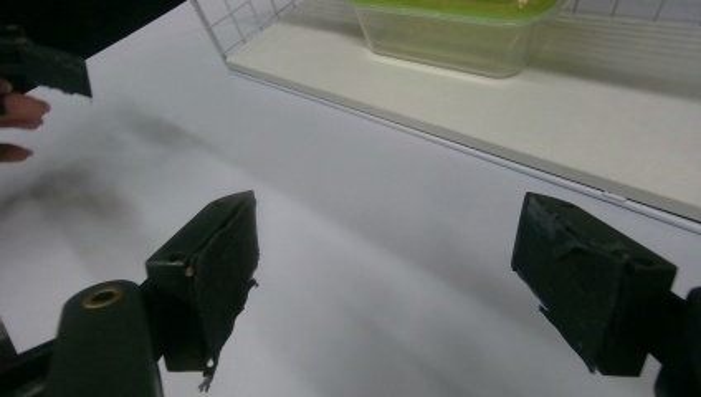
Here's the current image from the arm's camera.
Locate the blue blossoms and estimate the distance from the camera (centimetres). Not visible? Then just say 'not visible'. not visible
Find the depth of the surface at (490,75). Along the camera's viewing axis, the surface at (490,75) is 25.0 centimeters out.
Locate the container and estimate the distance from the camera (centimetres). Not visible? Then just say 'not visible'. (450,37), 24.1 centimeters
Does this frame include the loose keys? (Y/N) N
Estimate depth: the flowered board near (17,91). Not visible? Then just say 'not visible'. not visible
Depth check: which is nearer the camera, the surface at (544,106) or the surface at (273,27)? Of the surface at (544,106) and the surface at (273,27), the one in front from the camera's view is the surface at (544,106).
